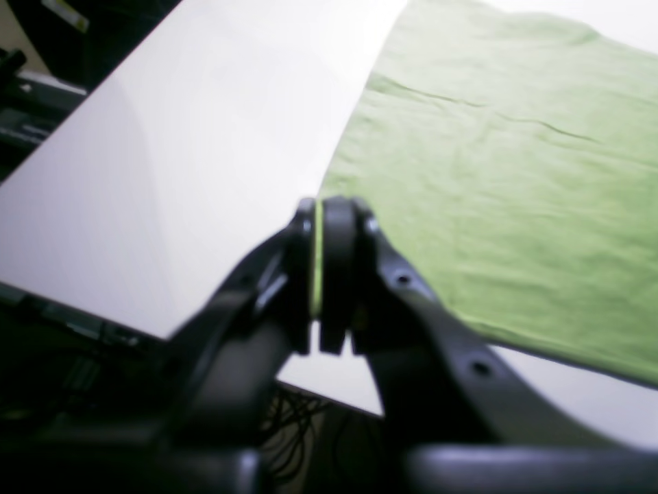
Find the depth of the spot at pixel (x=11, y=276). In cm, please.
23.8 centimetres

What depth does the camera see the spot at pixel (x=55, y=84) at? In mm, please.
988 millimetres

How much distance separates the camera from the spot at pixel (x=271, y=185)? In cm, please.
28.2 centimetres

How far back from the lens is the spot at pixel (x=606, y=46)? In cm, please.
38.3 centimetres

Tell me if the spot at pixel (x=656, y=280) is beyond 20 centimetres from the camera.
yes

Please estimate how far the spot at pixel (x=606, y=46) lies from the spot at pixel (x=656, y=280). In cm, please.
27.7 centimetres

